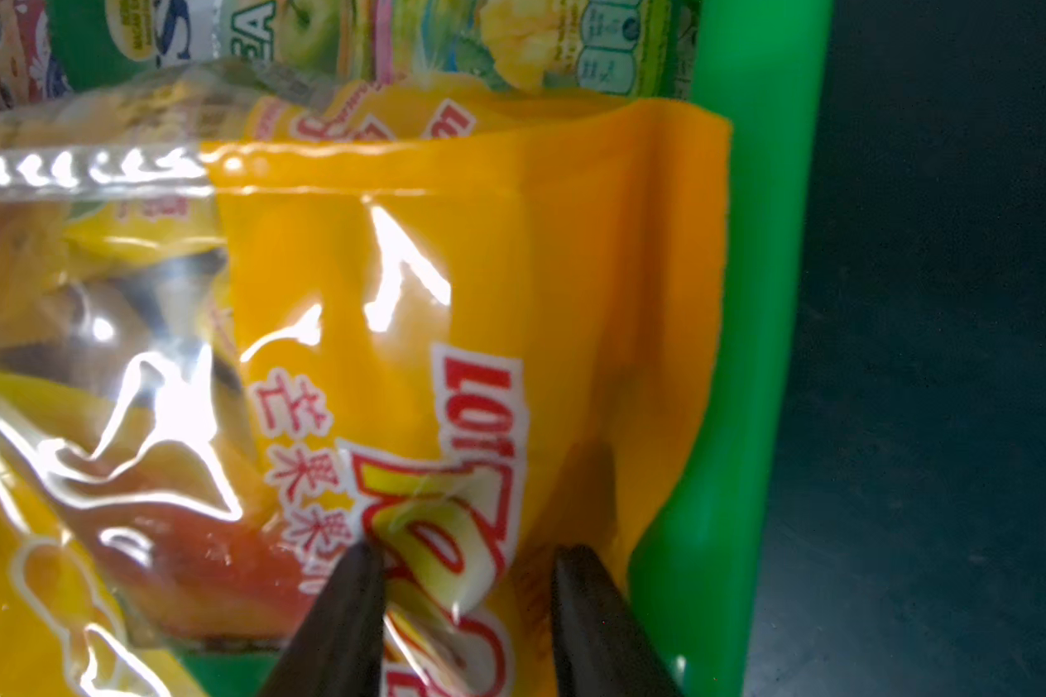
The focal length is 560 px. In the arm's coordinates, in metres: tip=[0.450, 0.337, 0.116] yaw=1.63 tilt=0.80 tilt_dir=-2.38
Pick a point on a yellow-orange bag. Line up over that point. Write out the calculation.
Yellow-orange bag: at (204, 328)
Where the gripper would land: (471, 590)
Offset right in the picture ≈ -0.029 m
Offset up in the picture ≈ 0.041 m
Picture right, in the arm's axes = (cos(yaw), sin(yaw)) = (cos(1.63), sin(1.63)) = (-0.059, 0.998)
Picture up, in the arm's axes = (-sin(yaw), cos(yaw)) = (-0.998, -0.059)
Move = offset right × picture right + offset up × picture up = -0.029 × (-0.059, 0.998) + 0.041 × (-0.998, -0.059) = (-0.039, -0.031) m
New position = tip + move = (0.450, 0.337) + (-0.039, -0.031) = (0.411, 0.306) m
Distance to move = √((-0.039)² + (-0.031)²) = 0.050 m
Lined up before moving (within 0.02 m)? 0.050 ≥ 0.02, so no
